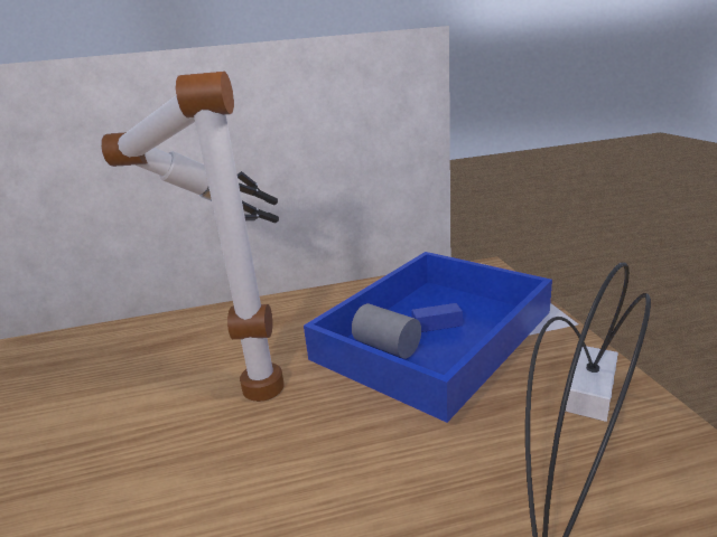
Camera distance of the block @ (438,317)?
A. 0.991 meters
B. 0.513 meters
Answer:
A.
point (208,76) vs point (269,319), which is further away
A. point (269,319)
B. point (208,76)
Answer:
A.
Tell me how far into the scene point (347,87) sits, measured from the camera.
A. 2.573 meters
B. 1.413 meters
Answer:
B.
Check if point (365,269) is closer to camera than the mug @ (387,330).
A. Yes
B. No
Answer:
B.
